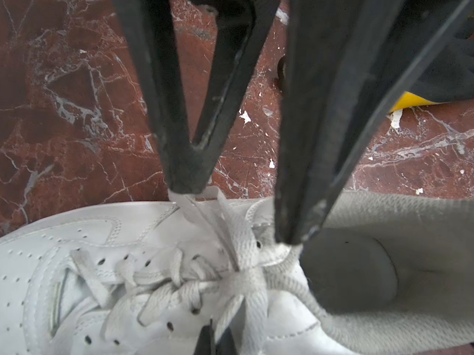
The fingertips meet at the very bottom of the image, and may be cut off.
| tool tip to the white sneaker near <95, 293> along axis | 0.8in. |
| left-right and up-down from the tool axis to the white sneaker near <95, 293> | 2.1in to the left, 0.1in up. |
